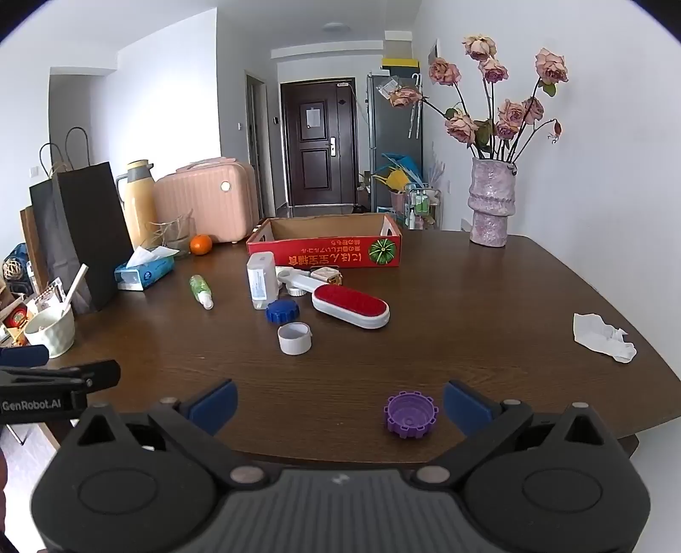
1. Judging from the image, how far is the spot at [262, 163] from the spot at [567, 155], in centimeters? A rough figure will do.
414
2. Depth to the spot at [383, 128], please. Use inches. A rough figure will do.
115
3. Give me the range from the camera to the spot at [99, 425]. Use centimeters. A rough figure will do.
6
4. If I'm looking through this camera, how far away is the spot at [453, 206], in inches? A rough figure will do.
77
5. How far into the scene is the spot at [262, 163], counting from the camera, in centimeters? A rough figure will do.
403
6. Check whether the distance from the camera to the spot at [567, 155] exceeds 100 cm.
no
